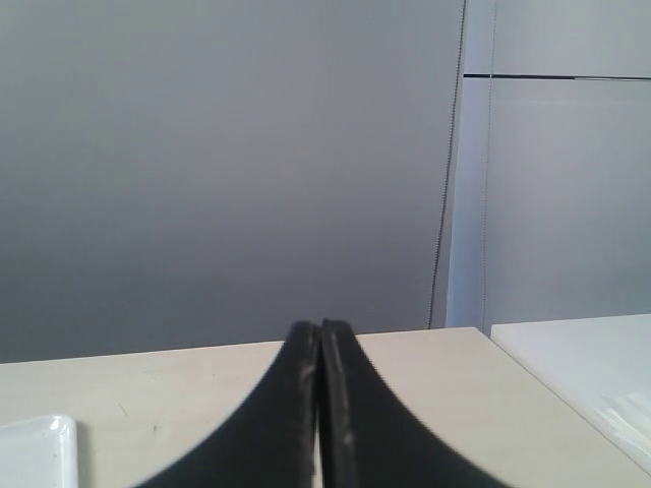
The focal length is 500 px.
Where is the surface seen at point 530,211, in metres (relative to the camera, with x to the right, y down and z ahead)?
(0.390, -0.020, 0.953)

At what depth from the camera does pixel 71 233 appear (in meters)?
0.871

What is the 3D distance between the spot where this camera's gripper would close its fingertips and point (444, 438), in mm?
439

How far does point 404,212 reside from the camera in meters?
0.986

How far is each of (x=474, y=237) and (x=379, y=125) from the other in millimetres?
296

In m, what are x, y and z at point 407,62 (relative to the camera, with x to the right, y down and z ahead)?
(0.150, -0.290, 0.909)

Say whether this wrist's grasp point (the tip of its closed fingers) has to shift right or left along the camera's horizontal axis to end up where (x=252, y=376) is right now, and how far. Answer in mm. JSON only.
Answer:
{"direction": "left", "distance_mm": 86}

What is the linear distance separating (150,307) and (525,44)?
825 mm

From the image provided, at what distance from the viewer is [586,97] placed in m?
0.907

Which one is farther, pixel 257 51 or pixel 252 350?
pixel 257 51

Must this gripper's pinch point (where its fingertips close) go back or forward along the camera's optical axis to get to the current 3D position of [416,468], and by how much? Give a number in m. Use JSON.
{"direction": "back", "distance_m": 0.057}

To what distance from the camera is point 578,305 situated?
100.2 cm

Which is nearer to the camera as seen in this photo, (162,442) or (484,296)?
(162,442)

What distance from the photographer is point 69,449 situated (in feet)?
1.557

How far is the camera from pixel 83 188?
2.811ft

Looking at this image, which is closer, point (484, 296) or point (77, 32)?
point (77, 32)

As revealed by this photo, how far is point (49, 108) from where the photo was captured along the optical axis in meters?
0.815

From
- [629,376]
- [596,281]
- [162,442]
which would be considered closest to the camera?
[162,442]

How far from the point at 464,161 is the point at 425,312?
12.72 inches

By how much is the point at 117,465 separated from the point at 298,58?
2.196 ft

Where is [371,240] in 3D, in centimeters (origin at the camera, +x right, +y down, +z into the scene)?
(9.4, 3.5, 98.7)

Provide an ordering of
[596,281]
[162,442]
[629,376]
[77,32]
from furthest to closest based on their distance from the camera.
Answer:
1. [596,281]
2. [77,32]
3. [629,376]
4. [162,442]

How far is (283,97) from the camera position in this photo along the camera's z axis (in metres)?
0.886

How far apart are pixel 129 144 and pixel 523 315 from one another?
0.808m

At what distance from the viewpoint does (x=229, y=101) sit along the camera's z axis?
87.0cm

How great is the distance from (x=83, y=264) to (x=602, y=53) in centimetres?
98.8

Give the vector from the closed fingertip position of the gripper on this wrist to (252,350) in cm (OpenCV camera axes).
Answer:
(-9.6, 14.0, 55.6)
